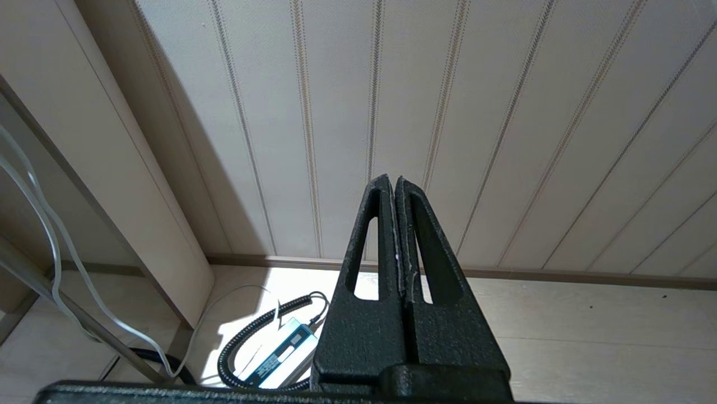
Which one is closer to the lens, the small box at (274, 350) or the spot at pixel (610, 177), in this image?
The spot at pixel (610, 177)

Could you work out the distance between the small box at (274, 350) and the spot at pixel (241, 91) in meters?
0.429 m

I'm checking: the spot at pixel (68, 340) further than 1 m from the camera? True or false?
False

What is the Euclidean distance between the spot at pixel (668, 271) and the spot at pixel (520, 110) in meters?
0.533 m

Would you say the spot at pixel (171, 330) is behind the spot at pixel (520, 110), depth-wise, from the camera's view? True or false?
True

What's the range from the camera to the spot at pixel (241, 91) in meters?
0.496 m

